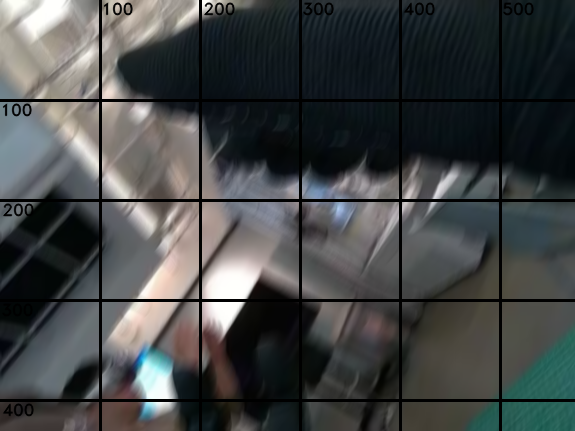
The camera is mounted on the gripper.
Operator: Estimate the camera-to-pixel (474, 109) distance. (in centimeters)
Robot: 5.9 centimetres
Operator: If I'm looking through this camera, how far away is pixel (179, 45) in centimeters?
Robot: 8.0 centimetres
